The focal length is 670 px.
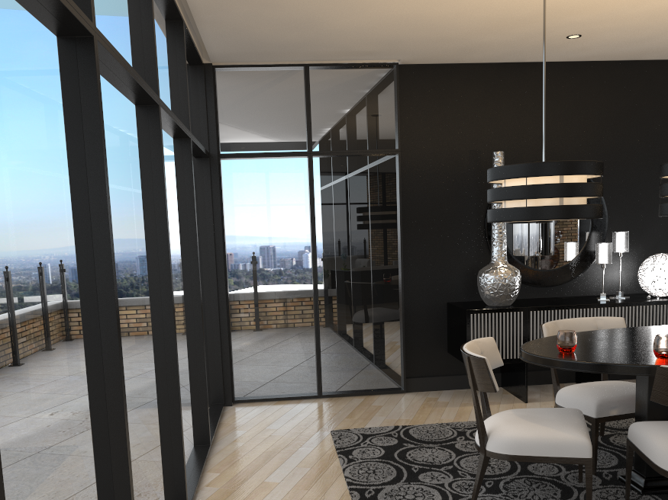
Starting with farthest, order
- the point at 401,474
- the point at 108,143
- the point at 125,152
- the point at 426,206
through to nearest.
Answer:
the point at 426,206
the point at 401,474
the point at 125,152
the point at 108,143

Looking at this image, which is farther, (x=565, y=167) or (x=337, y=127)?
(x=337, y=127)

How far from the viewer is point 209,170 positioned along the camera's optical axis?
5400mm

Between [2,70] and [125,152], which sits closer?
[2,70]

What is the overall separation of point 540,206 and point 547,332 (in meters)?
1.20

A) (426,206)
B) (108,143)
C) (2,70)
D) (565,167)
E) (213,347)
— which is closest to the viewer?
(2,70)

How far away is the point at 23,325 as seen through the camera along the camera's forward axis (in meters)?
1.51

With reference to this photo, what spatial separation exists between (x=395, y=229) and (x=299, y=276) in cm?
90

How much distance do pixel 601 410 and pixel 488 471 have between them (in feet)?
2.30

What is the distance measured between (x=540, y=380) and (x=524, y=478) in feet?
7.78

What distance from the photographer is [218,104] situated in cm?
553

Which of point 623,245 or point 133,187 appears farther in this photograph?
point 623,245

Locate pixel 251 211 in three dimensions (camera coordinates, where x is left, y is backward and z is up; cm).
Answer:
(67, -558, 31)

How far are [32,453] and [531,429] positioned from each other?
7.67ft

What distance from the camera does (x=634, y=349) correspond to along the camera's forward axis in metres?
3.30

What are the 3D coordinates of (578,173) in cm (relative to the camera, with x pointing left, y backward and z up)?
(-109, -307, 34)

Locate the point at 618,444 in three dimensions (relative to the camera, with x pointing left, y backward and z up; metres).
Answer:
(-1.78, -4.11, -1.21)

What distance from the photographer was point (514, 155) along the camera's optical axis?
5785 millimetres

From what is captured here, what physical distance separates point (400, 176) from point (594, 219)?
173 centimetres

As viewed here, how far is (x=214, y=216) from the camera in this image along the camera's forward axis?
543 centimetres

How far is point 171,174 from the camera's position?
3.79 m

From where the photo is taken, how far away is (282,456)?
4162 mm

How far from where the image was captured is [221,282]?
544cm
